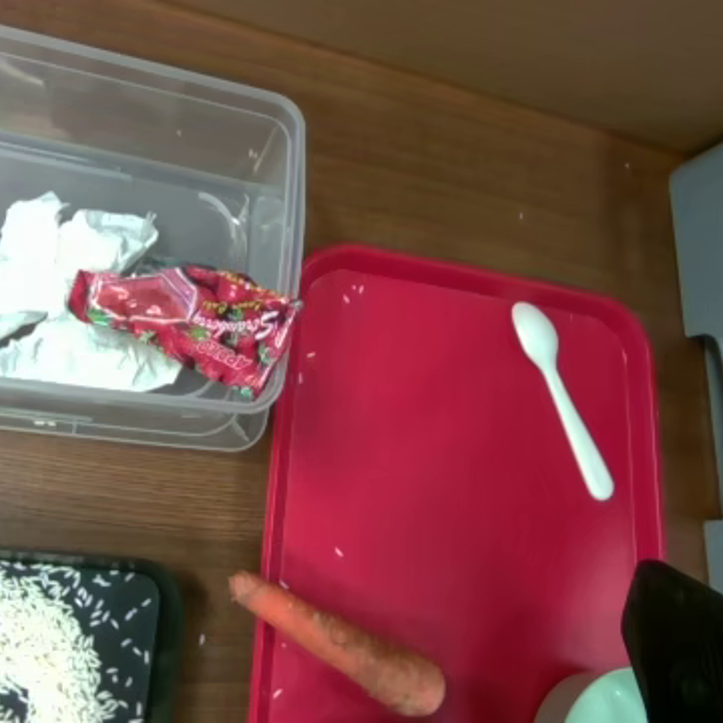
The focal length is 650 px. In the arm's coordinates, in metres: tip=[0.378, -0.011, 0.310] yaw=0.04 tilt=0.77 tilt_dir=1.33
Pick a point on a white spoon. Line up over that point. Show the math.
White spoon: at (539, 338)
Where the gripper would land: (170, 555)
Offset right in the image ≈ 0.261 m
Offset up in the image ≈ 0.159 m
Image right, in the arm's axes = (cos(yaw), sin(yaw)) = (cos(0.04), sin(0.04)) = (0.999, 0.040)
Image up, in the arm's axes = (-sin(yaw), cos(yaw)) = (-0.040, 0.999)
Move = offset right * image right + offset up * image up = 0.261 * (0.999, 0.040) + 0.159 * (-0.040, 0.999) = (0.254, 0.169) m
New position = tip + move = (0.378, -0.011) + (0.254, 0.169) = (0.632, 0.158) m
Length of the move = sqrt(0.254^2 + 0.169^2) = 0.305 m
Lined up to begin with (within 0.02 m)? 0.305 >= 0.02, so no
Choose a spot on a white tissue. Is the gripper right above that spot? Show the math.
White tissue: at (83, 354)
Where the gripper would land: (170, 555)
Offset right in the image ≈ -0.060 m
Offset up in the image ≈ 0.113 m
Image right, in the arm's axes = (cos(yaw), sin(yaw)) = (cos(0.04), sin(0.04)) = (0.999, 0.040)
Image up, in the arm's axes = (-sin(yaw), cos(yaw)) = (-0.040, 0.999)
Move = offset right * image right + offset up * image up = -0.060 * (0.999, 0.040) + 0.113 * (-0.040, 0.999) = (-0.064, 0.110) m
New position = tip + move = (0.378, -0.011) + (-0.064, 0.110) = (0.314, 0.099) m
Length of the move = sqrt((-0.064)^2 + 0.110^2) = 0.127 m
Lined up (within 0.02 m)? 0.127 >= 0.02, so no
